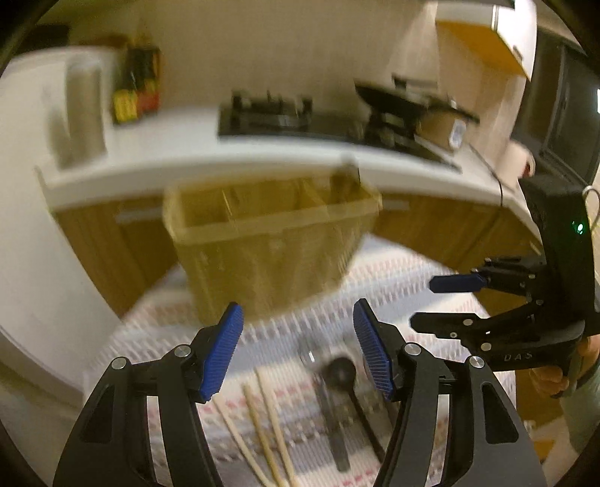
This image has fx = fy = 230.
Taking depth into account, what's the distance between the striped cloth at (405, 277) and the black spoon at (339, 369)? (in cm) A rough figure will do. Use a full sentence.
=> A straight line from the striped cloth at (405, 277) to the black spoon at (339, 369) would be 20 centimeters long.
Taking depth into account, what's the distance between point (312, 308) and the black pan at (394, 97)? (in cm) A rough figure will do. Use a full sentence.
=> A straight line from point (312, 308) to the black pan at (394, 97) would be 63 centimeters long.
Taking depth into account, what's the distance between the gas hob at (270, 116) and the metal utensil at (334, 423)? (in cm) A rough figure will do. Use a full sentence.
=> A straight line from the gas hob at (270, 116) to the metal utensil at (334, 423) would be 61 centimeters long.
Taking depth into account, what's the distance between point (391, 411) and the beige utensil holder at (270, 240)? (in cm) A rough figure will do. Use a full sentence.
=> A straight line from point (391, 411) to the beige utensil holder at (270, 240) would be 22 centimeters long.
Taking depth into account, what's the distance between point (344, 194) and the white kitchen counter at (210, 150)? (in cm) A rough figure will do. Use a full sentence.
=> A straight line from point (344, 194) to the white kitchen counter at (210, 150) would be 22 centimeters long.
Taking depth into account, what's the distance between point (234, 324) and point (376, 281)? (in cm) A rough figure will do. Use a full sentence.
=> A straight line from point (234, 324) to point (376, 281) would be 26 centimeters long.
